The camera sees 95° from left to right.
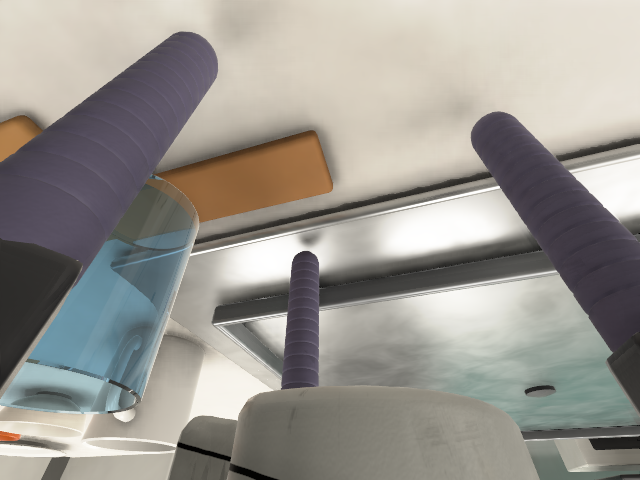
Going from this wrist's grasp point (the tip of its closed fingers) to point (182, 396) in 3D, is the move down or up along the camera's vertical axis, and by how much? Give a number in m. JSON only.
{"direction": "down", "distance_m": 0.187}

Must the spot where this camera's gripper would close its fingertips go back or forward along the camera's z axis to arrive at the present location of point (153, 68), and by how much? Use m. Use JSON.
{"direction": "back", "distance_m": 0.067}

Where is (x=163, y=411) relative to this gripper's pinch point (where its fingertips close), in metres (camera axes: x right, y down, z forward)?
(-0.147, 0.190, 0.126)

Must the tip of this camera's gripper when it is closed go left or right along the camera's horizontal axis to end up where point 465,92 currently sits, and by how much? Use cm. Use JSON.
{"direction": "right", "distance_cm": 5.8}

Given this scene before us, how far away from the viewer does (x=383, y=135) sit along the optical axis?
143 millimetres

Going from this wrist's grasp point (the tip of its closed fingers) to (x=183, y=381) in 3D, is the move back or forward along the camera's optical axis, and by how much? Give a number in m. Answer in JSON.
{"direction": "forward", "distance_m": 0.152}

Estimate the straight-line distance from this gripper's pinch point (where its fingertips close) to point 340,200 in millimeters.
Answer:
39

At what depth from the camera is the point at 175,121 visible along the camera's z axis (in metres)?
0.070

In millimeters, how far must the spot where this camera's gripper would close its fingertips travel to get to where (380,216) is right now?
47

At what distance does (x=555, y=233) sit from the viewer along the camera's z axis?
76 millimetres

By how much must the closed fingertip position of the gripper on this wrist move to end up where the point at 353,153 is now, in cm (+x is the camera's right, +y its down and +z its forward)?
(1.1, -0.9, 1.4)

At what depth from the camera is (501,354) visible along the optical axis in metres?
0.313

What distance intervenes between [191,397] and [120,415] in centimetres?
7.3

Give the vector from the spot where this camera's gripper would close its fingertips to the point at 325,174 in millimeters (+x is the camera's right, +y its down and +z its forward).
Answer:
(-3, 1, 13)

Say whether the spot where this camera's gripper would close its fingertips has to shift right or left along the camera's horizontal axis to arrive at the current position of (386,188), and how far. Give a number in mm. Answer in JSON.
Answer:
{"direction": "right", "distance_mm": 32}

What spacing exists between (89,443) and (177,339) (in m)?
0.108

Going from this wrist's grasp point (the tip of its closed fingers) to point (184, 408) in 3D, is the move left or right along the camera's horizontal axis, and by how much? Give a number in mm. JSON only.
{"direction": "left", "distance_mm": 137}

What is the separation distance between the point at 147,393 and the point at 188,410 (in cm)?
4.7

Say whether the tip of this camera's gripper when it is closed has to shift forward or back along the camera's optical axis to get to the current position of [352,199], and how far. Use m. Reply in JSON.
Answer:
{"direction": "forward", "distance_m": 0.036}

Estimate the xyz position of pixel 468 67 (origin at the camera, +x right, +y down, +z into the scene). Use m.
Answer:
(0.062, -0.072, 0.121)
